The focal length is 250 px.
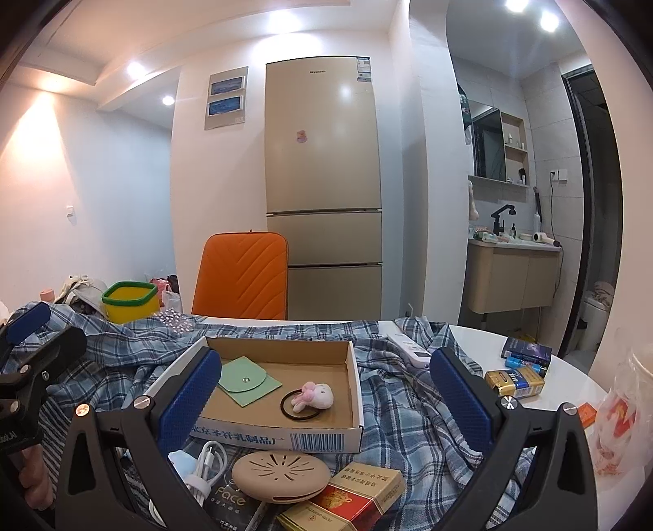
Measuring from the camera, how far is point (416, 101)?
1.072 meters

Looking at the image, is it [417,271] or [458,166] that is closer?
[458,166]

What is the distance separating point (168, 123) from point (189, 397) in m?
3.817

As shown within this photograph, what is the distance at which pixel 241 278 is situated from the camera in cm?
73.4

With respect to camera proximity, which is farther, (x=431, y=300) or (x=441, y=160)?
(x=431, y=300)

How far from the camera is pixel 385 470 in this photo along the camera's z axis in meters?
0.148

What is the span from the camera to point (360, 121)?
981 millimetres

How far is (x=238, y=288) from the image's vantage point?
73.8 centimetres

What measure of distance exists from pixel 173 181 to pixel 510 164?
2586 millimetres

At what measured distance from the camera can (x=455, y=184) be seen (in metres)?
1.096

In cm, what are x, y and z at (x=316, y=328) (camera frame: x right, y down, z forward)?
(-1.9, 10.6, 50.1)

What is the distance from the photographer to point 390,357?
0.354 m

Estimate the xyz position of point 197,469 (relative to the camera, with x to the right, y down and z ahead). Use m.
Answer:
(-0.112, 0.169, 0.148)

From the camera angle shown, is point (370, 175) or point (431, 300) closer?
point (370, 175)

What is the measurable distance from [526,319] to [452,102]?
1.810 meters

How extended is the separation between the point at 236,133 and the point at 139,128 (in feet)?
6.667

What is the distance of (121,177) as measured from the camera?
2.011m

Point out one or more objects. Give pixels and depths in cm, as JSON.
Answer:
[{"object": "cardboard tray", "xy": [327, 438], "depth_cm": 19.6}]
